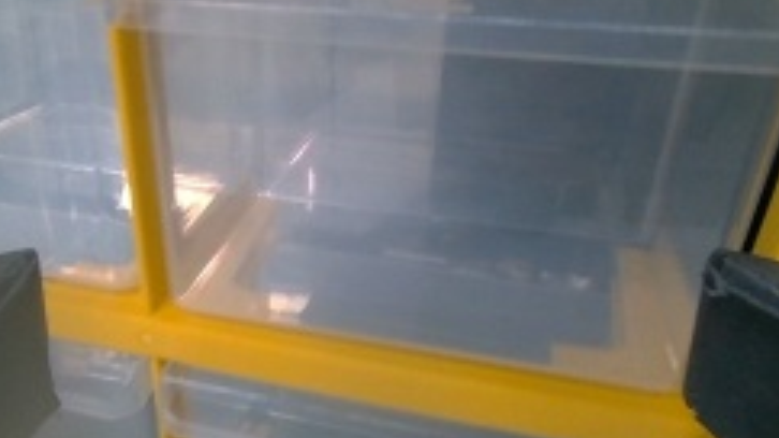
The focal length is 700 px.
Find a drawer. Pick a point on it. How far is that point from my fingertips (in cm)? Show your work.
Where the fingertips would meet: pixel (356, 271), depth ≈ 11.2 cm
Drawer: pixel (465, 140), depth ≈ 12.9 cm
Forward = object depth - fingertip depth = 12.9 - 11.2 = 1.7 cm
Right of the fingertips ≈ 2.1 cm
Down from the fingertips ≈ -2.3 cm
Total distance = √(forward² + right² + down²) = √(1.7² + 2.1² + (-2.3)²) = 3.5 cm
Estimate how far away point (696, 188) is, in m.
0.121
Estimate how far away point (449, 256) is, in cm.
14.1
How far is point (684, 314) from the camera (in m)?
0.132
